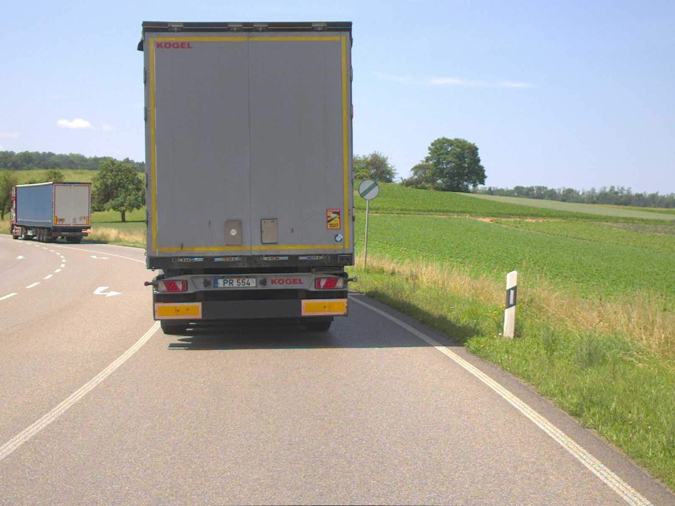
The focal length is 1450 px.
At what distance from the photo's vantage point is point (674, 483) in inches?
343

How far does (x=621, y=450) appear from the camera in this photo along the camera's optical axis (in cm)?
1011

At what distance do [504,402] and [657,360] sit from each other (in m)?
3.36

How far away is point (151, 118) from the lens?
16910mm

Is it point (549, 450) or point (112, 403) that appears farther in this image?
point (112, 403)

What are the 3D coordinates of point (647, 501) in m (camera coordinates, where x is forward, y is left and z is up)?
(8.20, -1.76, -1.40)

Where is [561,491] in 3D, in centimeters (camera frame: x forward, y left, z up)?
(843, -130, -138)

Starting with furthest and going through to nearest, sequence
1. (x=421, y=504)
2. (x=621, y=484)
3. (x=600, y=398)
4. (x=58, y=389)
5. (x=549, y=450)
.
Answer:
(x=58, y=389), (x=600, y=398), (x=549, y=450), (x=621, y=484), (x=421, y=504)

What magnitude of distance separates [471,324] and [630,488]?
1254 centimetres

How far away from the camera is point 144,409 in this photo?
39.7 ft

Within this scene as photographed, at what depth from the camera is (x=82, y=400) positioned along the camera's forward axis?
12678mm

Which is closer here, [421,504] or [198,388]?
[421,504]

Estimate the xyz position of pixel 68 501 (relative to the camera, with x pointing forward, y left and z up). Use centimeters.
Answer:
(808, 150, -138)

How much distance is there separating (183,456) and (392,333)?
1049cm

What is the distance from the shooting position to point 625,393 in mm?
12832

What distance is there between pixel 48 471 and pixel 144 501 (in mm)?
1085

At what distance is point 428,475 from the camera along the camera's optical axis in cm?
905

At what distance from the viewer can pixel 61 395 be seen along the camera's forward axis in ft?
43.0

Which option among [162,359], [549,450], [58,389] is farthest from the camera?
[162,359]

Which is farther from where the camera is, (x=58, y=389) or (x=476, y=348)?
(x=476, y=348)

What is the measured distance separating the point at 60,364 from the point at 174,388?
2.68m

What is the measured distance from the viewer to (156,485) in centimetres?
855

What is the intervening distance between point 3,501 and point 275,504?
152 cm
